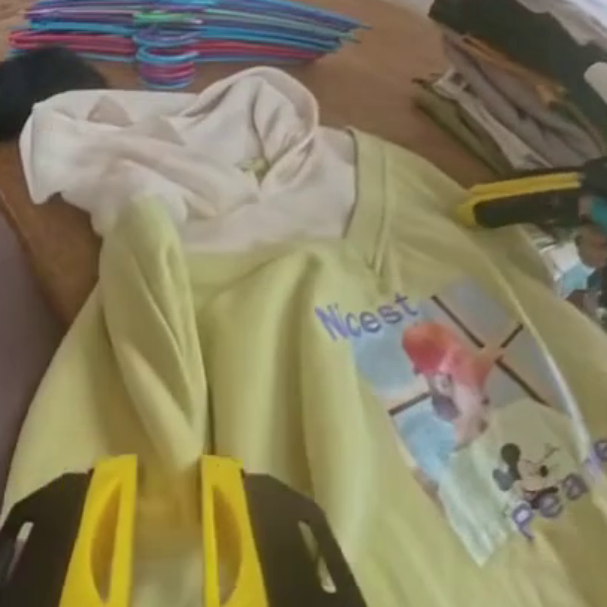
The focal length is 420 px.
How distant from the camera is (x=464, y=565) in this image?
0.653ft

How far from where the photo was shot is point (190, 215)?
12.43 inches

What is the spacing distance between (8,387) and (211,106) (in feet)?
1.181

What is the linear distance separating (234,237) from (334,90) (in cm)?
48.4

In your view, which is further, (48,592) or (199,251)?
(199,251)

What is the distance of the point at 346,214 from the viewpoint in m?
0.386

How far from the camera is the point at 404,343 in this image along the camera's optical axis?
0.291 metres

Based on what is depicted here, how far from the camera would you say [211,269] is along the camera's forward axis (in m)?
0.290

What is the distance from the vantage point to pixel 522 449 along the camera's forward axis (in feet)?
0.856

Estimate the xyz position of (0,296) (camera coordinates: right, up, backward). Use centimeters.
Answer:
(-19.4, 1.8, -23.4)

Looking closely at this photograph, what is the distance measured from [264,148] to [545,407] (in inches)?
12.97

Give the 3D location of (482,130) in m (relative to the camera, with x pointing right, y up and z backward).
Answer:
(0.287, 0.284, -0.653)

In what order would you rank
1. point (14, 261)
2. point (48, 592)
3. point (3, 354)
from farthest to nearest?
point (14, 261) > point (3, 354) > point (48, 592)

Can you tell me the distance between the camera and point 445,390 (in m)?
0.275

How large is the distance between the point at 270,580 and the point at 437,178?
1.519 feet

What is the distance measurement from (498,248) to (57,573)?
0.443 meters

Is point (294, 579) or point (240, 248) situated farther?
point (240, 248)

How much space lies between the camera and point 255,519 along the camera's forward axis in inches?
3.37

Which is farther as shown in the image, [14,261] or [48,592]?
[14,261]

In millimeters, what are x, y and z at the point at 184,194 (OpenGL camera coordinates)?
(-84, 85, -315)

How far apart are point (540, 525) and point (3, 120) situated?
0.605 meters

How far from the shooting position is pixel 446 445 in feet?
0.814

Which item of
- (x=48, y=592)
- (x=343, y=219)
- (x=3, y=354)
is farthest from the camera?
(x=343, y=219)
